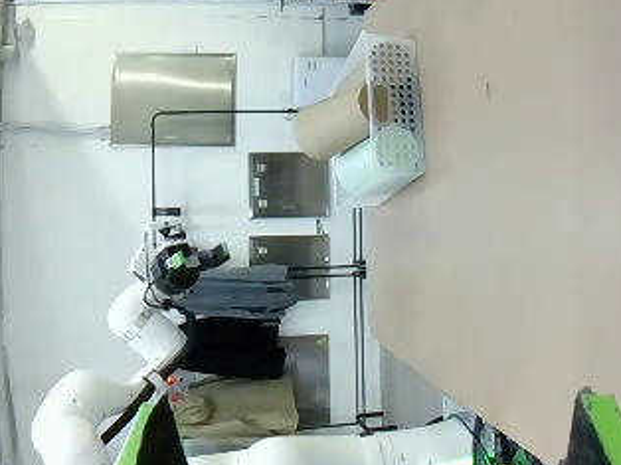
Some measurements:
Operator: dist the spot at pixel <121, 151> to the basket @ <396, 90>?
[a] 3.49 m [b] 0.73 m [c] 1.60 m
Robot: a
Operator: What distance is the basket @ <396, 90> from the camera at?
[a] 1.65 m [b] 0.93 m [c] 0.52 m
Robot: b
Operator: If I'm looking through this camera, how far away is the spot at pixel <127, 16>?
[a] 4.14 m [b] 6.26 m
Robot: a
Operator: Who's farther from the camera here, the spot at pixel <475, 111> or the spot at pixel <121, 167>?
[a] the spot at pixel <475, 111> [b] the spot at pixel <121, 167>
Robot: b
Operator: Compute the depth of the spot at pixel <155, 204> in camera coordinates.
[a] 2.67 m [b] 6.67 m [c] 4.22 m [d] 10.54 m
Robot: c
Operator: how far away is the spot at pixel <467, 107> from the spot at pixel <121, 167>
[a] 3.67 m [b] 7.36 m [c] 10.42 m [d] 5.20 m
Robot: a
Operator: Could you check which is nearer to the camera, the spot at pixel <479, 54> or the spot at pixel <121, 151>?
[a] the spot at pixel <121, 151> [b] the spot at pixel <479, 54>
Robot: b
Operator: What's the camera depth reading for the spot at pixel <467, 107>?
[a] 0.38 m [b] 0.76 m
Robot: b
